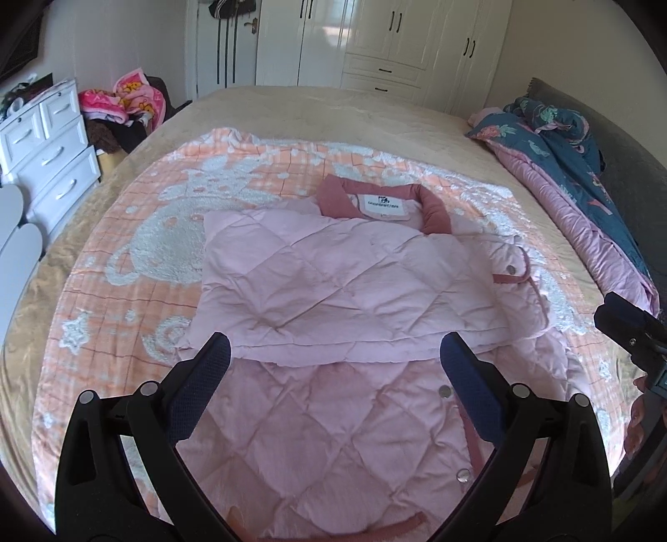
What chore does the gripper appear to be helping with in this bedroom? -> It appears to be folding a piece of clothing on the bed.
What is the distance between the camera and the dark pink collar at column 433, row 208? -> Around 42.1 cm.
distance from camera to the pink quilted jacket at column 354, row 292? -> Approximately 24.4 cm.
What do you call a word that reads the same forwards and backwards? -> It is called a palindrome.
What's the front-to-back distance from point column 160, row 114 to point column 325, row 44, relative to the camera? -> by 32.8 cm
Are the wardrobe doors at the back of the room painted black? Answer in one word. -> No
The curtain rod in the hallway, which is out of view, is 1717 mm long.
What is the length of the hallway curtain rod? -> The hallway curtain rod is 1717 mm long.
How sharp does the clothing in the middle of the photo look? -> It looks reasonably sharp, with the stitching lines clearly visible.
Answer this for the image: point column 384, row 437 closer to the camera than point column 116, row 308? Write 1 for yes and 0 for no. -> 1
